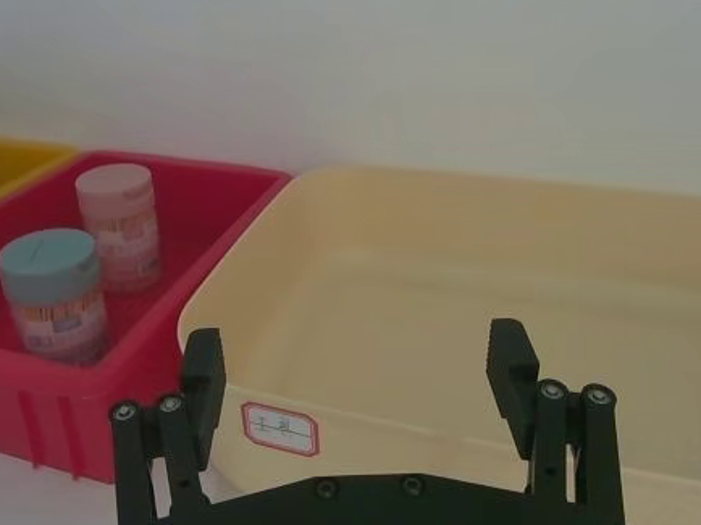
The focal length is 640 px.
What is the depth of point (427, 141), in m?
0.452
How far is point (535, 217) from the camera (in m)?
0.442
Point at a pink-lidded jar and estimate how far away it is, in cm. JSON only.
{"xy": [113, 193], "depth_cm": 40.8}
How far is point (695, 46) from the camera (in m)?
0.377
